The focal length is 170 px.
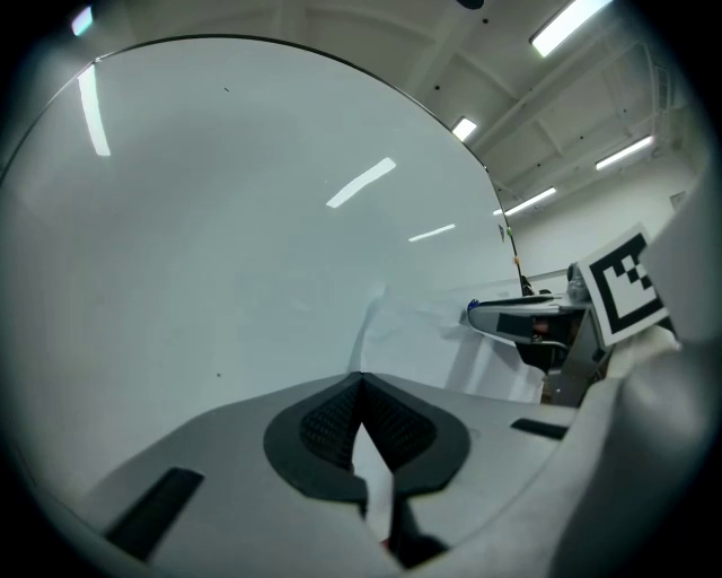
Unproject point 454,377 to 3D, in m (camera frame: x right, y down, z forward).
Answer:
(0.103, 0.098, 0.163)

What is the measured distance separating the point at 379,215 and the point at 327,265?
0.071 meters

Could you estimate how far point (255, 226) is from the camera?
0.087 metres

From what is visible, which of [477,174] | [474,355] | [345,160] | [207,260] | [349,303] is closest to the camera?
[207,260]

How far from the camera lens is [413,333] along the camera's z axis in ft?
0.454

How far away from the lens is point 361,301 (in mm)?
117

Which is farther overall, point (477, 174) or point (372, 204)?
point (477, 174)

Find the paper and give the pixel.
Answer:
(375, 465)

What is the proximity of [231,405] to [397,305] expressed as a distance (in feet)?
0.452

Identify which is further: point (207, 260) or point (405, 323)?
point (405, 323)

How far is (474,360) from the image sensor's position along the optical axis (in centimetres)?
19.2

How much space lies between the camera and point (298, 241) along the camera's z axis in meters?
0.101

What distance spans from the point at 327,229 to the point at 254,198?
52mm

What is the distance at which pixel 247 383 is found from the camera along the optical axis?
0.259 feet

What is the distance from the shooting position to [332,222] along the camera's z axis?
11.6 centimetres

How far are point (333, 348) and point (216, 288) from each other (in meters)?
0.074

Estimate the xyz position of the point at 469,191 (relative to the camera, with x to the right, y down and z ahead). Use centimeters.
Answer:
(23.9, -21.5, 30.6)

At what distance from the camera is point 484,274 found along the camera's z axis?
0.252m
